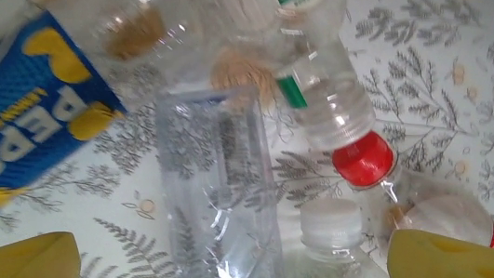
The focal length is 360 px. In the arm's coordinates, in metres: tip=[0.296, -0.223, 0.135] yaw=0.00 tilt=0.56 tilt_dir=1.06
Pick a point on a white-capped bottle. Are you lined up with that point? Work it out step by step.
White-capped bottle: pixel (329, 222)
Where the gripper would land: (172, 183)
Offset right in the image ≈ 0.075 m
Offset up in the image ≈ -0.018 m
Image right, in the arm's axes = (cos(yaw), sin(yaw)) = (cos(0.00), sin(0.00)) = (1.000, 0.000)
Image up, in the arm's axes = (-sin(yaw), cos(yaw)) = (0.000, 1.000)
Move = offset right * image right + offset up * image up = 0.075 * (1.000, 0.000) + (-0.018) * (0.000, 1.000) = (0.075, -0.018) m
Target = tip + move = (0.296, -0.223) + (0.075, -0.018) = (0.371, -0.241) m
Length of the move = sqrt(0.075^2 + (-0.018)^2) = 0.077 m
Lined up (within 0.02 m)? 0.077 >= 0.02, so no
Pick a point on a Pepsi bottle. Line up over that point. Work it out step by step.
Pepsi bottle: pixel (9, 133)
Where the gripper would land: (172, 183)
Offset right in the image ≈ -0.066 m
Offset up in the image ≈ 0.031 m
Image right, in the arm's axes = (cos(yaw), sin(yaw)) = (cos(0.00), sin(0.00)) = (1.000, 0.000)
Image up, in the arm's axes = (-sin(yaw), cos(yaw)) = (0.000, 1.000)
Move = offset right * image right + offset up * image up = -0.066 * (1.000, 0.000) + 0.031 * (0.000, 1.000) = (-0.066, 0.031) m
Target = tip + move = (0.296, -0.223) + (-0.066, 0.031) = (0.230, -0.192) m
Length of the move = sqrt((-0.066)^2 + 0.031^2) = 0.073 m
Lined up before the move (within 0.02 m)? 0.073 >= 0.02, so no
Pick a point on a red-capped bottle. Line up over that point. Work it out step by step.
Red-capped bottle: pixel (435, 208)
Where the gripper would land: (172, 183)
Offset right in the image ≈ 0.156 m
Offset up in the image ≈ -0.020 m
Image right, in the arm's axes = (cos(yaw), sin(yaw)) = (cos(0.00), sin(0.00)) = (1.000, 0.000)
Image up, in the arm's axes = (-sin(yaw), cos(yaw)) = (0.000, 1.000)
Move = offset right * image right + offset up * image up = 0.156 * (1.000, 0.000) + (-0.020) * (0.000, 1.000) = (0.156, -0.020) m
Target = tip + move = (0.296, -0.223) + (0.156, -0.020) = (0.452, -0.243) m
Length of the move = sqrt(0.156^2 + (-0.020)^2) = 0.157 m
Lined up before the move (within 0.02 m)? 0.157 >= 0.02, so no
